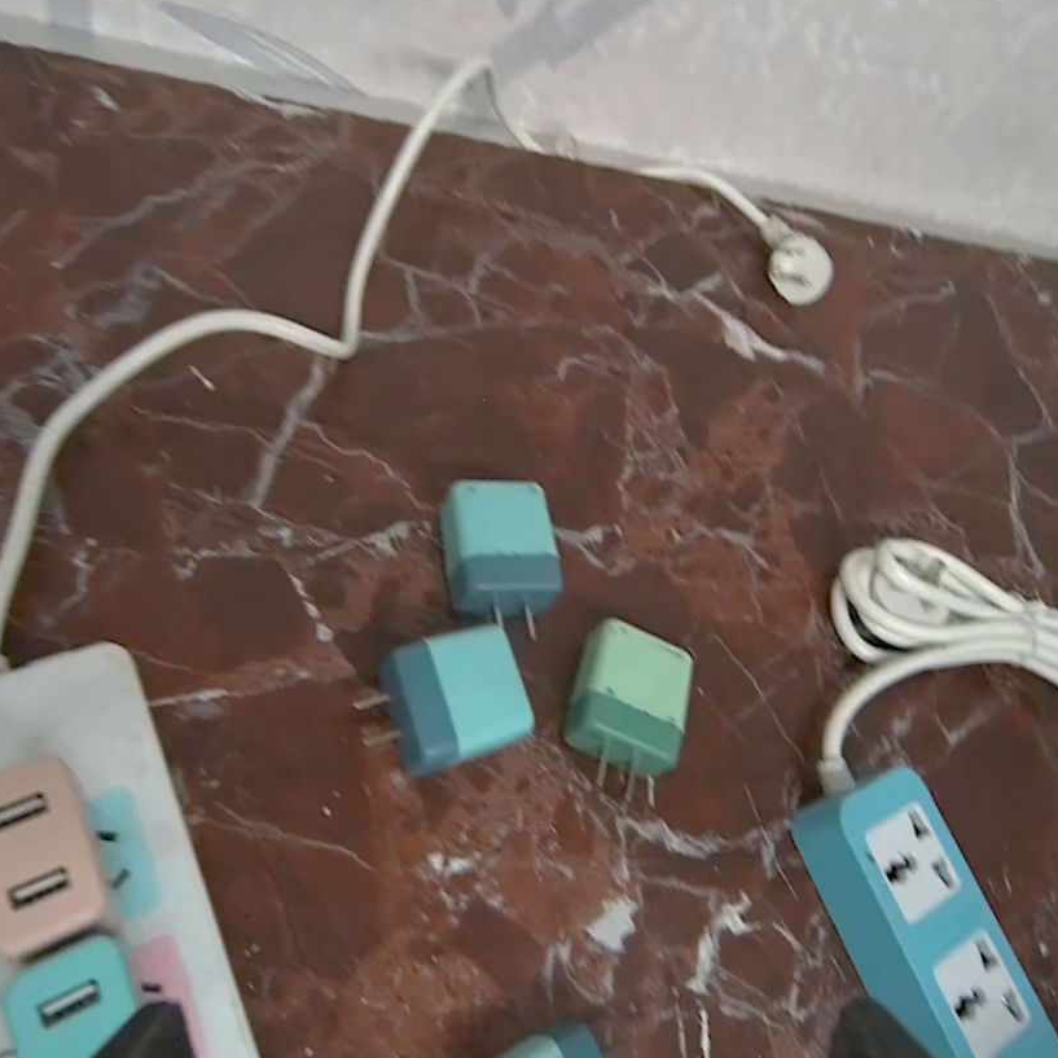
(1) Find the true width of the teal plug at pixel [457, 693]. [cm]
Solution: ~4.8 cm
